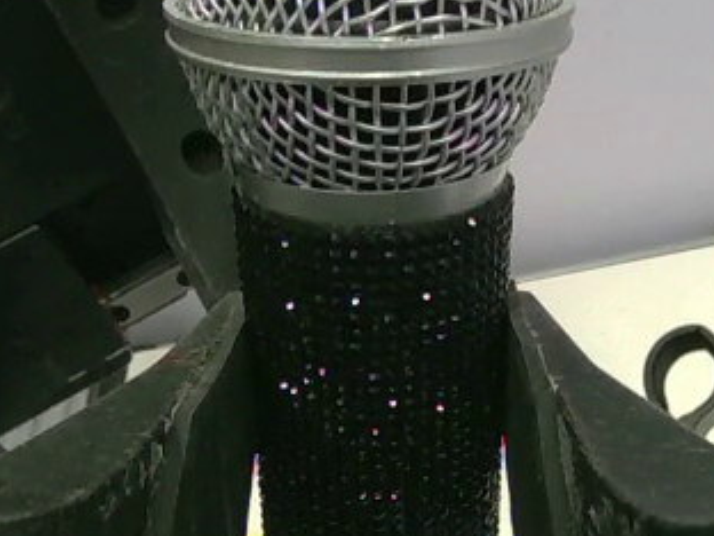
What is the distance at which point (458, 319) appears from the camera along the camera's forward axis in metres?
0.119

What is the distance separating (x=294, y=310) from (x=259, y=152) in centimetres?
2.2

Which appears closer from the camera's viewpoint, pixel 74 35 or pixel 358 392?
pixel 358 392

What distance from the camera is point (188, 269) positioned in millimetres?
187

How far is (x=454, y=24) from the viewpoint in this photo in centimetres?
9.7

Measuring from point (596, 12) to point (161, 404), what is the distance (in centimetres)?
79.9

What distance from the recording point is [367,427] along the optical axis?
4.78 inches

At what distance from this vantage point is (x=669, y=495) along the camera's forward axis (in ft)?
0.223

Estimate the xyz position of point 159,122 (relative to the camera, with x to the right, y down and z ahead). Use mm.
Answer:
(-38, -28, 176)

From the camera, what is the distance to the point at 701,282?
0.882m

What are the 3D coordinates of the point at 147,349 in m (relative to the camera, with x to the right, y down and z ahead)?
(-0.218, 0.084, 0.972)

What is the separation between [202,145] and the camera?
0.182 meters

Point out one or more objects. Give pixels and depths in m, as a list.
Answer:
- microphone [367,26]: 0.095 m

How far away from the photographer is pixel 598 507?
0.063 metres

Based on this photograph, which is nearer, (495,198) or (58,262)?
(495,198)

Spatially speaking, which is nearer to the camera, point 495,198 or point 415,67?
point 415,67

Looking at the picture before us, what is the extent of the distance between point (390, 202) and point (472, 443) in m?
0.040

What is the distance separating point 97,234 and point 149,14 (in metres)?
0.067
